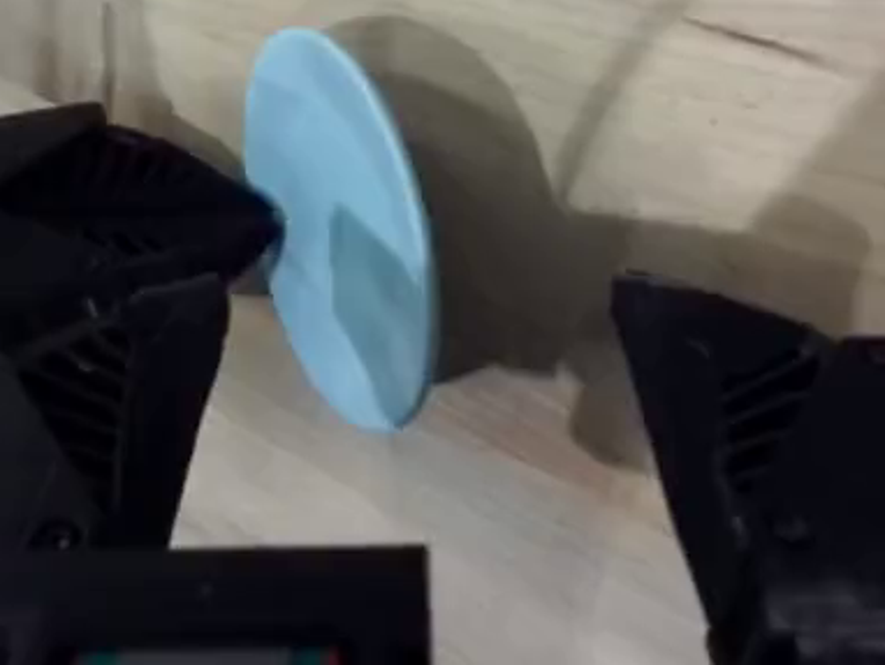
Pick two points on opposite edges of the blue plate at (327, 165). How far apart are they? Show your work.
Physical size ≈ 11.0 cm
Opposite edges: (303, 32), (384, 429)
Size in pixels = √((384 − 303)² + (429 − 32)²) = 405 px
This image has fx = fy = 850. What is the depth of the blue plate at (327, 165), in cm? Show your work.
Distance from the camera = focal length × physical size ÷ size in pixels = 850 × 11.0 ÷ 405 = 23.1 cm
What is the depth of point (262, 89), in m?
0.257
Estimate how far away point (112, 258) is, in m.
0.232
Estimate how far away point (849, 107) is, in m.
0.193
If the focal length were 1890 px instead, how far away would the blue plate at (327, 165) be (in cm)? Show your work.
Distance from the camera = focal length × physical size ÷ size in pixels = 1890 × 11.0 ÷ 405 = 51.3 cm
